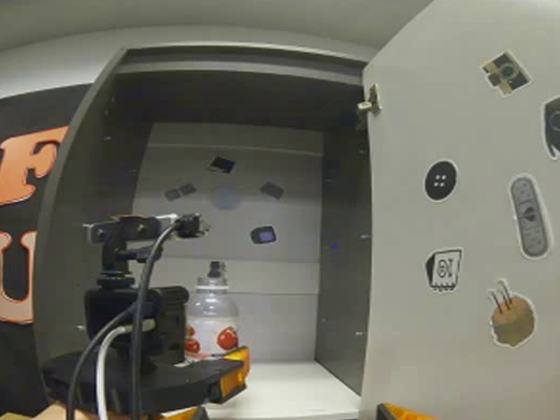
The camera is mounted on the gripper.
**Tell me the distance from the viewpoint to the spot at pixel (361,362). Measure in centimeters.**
Looks like 40.9 centimeters.

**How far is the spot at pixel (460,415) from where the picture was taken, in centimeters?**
That's 18.3 centimeters.

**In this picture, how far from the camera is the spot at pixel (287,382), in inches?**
Maybe 18.8 inches.

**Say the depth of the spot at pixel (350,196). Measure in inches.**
Maybe 20.9 inches.

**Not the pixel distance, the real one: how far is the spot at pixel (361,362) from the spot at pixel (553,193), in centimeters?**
I'd say 36.2 centimeters.

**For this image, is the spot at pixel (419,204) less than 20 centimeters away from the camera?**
Nope

